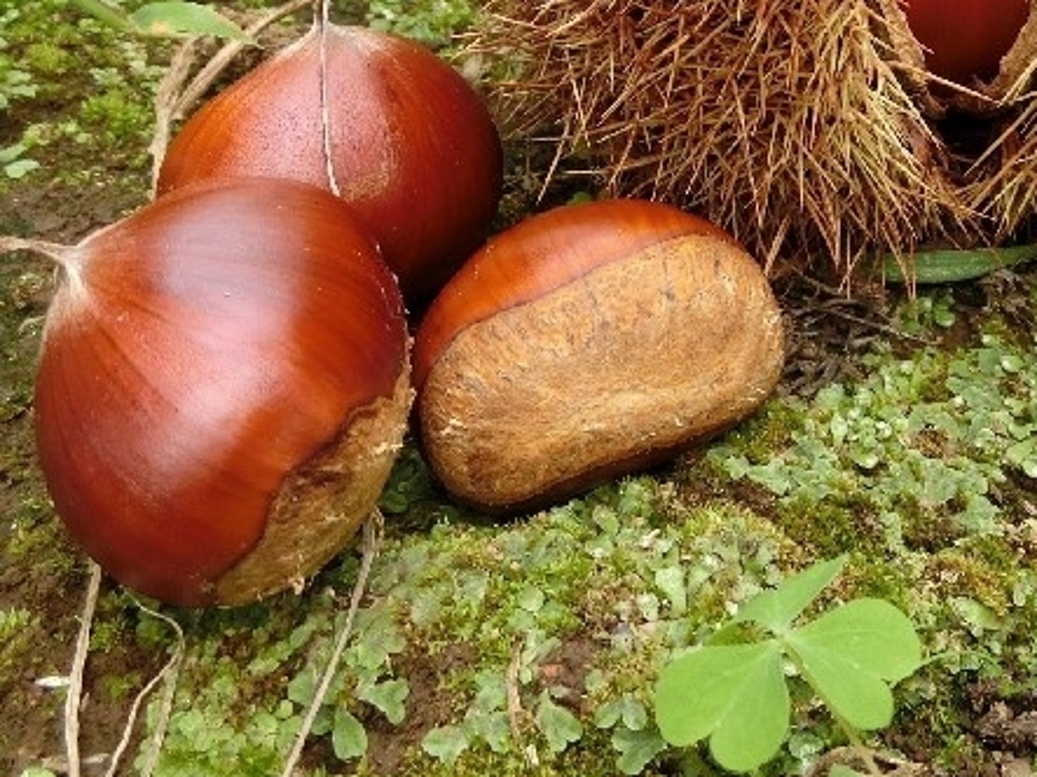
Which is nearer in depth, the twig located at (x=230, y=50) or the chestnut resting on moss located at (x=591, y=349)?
the chestnut resting on moss

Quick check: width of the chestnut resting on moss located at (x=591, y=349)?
1.3 inches

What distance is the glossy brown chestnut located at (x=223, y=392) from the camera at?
6.7 inches

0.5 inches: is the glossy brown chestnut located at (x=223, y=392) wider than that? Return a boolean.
true

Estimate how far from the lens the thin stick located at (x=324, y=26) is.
7.9 inches

